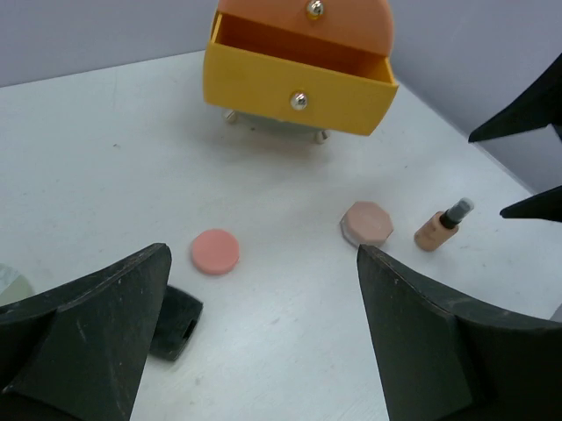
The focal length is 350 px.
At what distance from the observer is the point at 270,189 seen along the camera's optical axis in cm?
49.6

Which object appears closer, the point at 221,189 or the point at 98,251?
the point at 98,251

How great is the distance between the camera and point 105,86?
1.766 feet

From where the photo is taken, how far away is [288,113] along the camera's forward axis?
425mm

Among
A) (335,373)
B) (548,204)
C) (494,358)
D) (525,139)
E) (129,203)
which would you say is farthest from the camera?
(525,139)

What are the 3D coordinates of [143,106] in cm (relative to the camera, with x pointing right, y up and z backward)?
(-20.3, 16.7, -53.2)

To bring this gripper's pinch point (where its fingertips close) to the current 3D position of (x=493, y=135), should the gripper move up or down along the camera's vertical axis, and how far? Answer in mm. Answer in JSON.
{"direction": "up", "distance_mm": 96}

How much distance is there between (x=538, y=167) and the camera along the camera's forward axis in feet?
2.136

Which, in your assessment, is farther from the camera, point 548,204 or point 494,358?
point 548,204

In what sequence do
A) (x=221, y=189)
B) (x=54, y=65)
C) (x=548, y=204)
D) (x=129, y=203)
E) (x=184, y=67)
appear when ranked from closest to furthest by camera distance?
(x=548, y=204) → (x=129, y=203) → (x=221, y=189) → (x=54, y=65) → (x=184, y=67)

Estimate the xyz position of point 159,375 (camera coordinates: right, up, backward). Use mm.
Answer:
(-112, -158, -334)

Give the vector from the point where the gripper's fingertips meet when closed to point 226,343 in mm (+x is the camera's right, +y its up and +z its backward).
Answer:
(-46, -121, -215)

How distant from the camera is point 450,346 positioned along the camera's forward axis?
0.071m

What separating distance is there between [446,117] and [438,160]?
0.662ft

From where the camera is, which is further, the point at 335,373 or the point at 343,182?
the point at 343,182

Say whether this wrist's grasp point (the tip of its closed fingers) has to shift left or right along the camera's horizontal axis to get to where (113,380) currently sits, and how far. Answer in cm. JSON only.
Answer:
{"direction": "left", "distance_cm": 4.2}

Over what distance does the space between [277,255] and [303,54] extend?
0.846 feet

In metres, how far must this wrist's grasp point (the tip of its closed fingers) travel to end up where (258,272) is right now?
0.275

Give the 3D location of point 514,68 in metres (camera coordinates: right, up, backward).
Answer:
(0.442, 0.267, -0.628)

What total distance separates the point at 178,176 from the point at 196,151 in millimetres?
55

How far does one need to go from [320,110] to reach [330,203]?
0.469ft

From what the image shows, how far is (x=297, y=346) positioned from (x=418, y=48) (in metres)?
0.692

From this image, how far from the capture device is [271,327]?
0.385 m

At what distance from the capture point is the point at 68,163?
17.49 inches

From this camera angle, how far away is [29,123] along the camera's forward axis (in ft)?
1.530

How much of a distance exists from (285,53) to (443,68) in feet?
1.504

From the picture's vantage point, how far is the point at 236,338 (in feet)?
1.213
